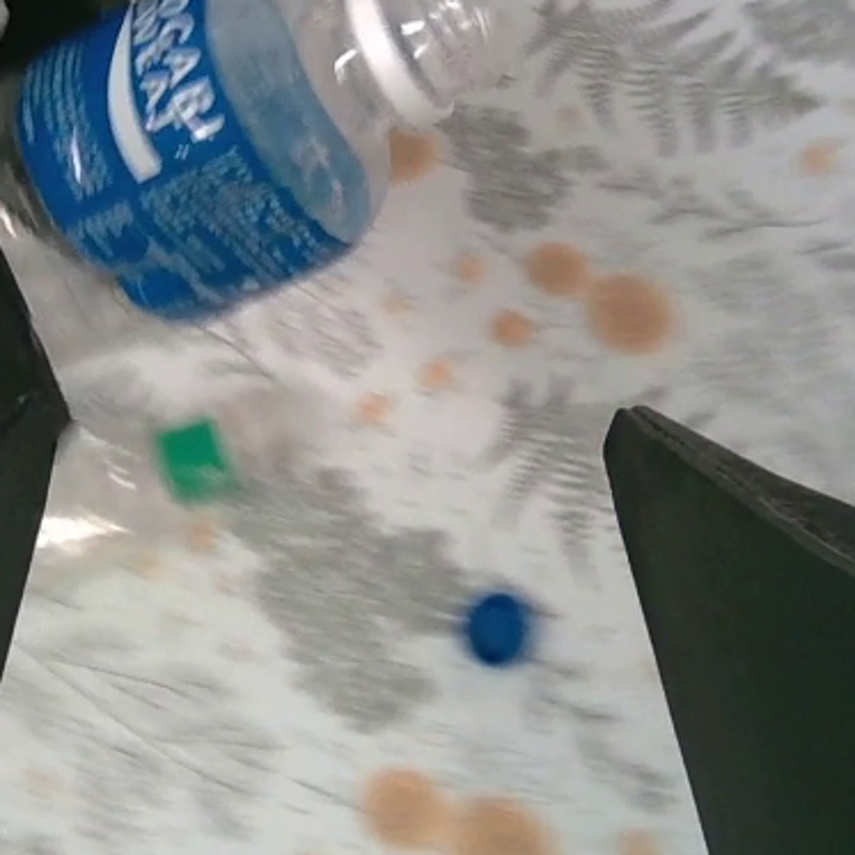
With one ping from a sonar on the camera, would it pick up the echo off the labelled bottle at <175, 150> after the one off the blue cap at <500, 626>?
no

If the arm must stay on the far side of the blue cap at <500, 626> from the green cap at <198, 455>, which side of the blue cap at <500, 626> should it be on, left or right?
right

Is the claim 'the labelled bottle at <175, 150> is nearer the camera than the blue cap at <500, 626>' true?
yes

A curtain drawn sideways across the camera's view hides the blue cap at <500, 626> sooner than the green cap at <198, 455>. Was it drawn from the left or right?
right

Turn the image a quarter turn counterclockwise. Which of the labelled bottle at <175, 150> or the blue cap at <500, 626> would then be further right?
the blue cap

